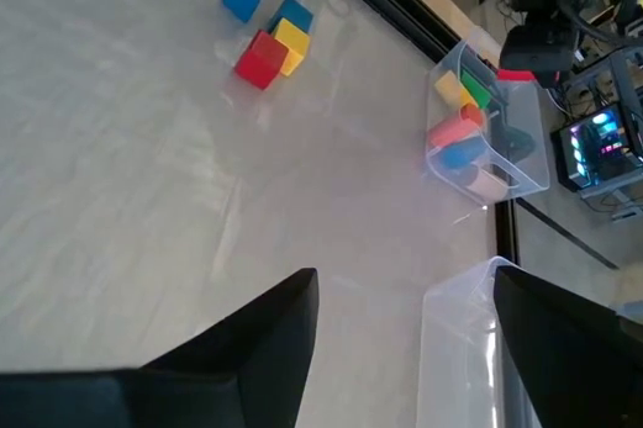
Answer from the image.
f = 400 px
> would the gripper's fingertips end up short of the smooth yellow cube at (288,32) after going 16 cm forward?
Yes
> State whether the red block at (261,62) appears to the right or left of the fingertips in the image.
Left
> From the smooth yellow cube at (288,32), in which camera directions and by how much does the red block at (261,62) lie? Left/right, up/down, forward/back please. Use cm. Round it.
Left by 2 cm, down by 4 cm, back by 2 cm
